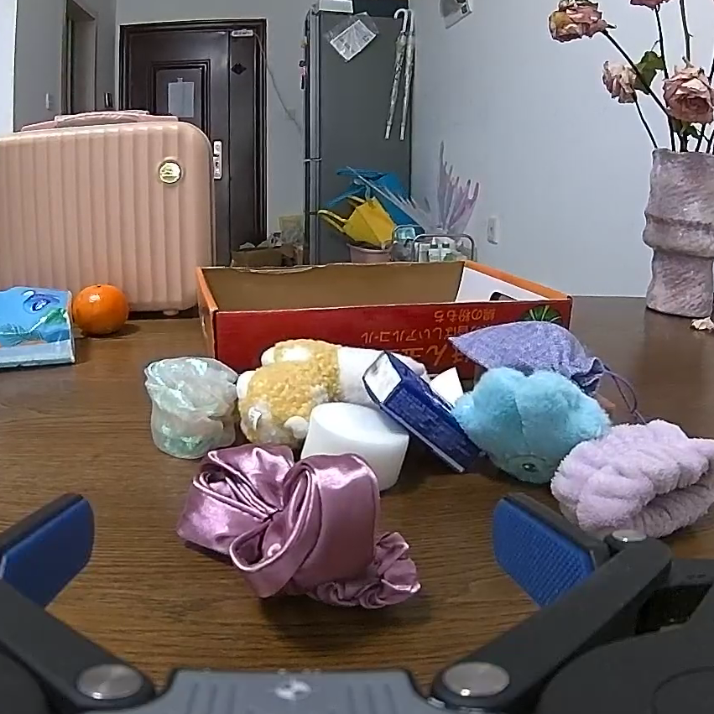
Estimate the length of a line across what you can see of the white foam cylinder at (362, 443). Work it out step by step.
Real span ≈ 5.8 cm
Edges: (309, 421), (403, 460)
Apparent span = √((403 - 309)² + (460 - 421)²) = 102 px
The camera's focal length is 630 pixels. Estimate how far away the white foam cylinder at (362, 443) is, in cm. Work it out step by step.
Distance = focal length × real span / apparent span = 630 × 5.8 / 102 = 35.8 cm
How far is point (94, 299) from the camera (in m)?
0.667
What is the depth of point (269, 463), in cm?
29.2
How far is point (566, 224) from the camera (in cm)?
159.6
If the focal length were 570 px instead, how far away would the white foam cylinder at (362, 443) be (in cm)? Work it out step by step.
Distance = focal length × real span / apparent span = 570 × 5.8 / 102 = 32.4 cm
